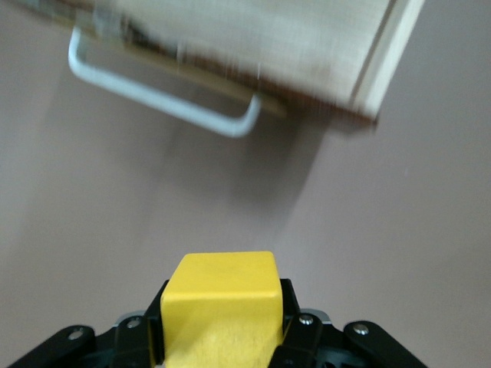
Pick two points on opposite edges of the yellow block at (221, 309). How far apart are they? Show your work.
Actual size ≈ 4.8 cm
Endpoints: (161, 309), (281, 309)
Size in pixels = 281 - 161 = 120 px
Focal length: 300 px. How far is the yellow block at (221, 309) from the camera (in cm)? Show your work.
Depth = focal length · actual size / size in pixels = 300 · 4.8 / 120 = 12.0 cm
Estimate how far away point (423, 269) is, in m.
0.354
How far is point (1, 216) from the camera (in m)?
0.395
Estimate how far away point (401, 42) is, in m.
0.219
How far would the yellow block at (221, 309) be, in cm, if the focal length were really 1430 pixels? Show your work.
Depth = focal length · actual size / size in pixels = 1430 · 4.8 / 120 = 57.2 cm
